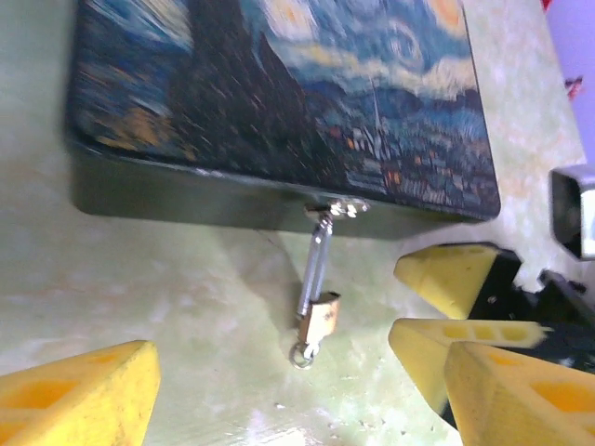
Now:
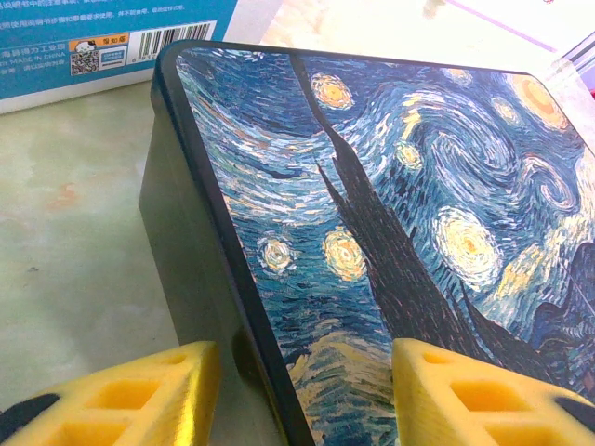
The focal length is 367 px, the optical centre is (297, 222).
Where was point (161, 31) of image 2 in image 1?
out of view
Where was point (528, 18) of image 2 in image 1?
out of view
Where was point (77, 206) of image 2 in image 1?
out of view
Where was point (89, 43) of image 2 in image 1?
out of view
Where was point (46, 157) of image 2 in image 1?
out of view
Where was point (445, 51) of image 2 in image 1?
out of view
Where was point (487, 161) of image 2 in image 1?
out of view
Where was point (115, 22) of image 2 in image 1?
out of view
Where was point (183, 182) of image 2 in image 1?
out of view
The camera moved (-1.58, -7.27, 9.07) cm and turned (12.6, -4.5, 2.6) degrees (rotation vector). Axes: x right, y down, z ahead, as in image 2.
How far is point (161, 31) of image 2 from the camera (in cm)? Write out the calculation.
Same point in image 1: out of view, so can't triangulate
Depth: about 16.8 cm
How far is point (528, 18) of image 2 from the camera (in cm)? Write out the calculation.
Same point in image 1: out of view, so can't triangulate
Depth: about 53.1 cm
